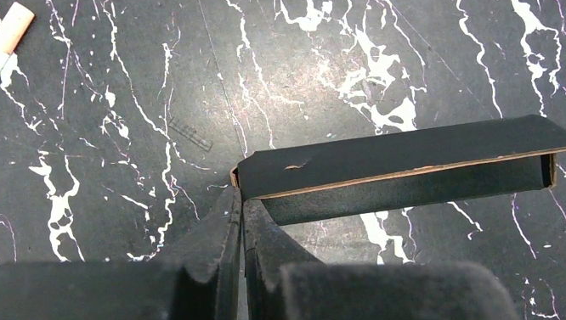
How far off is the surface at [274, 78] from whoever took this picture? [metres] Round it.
0.23
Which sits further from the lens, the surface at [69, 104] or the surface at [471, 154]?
surface at [69, 104]
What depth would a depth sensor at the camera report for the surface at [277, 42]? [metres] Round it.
0.23
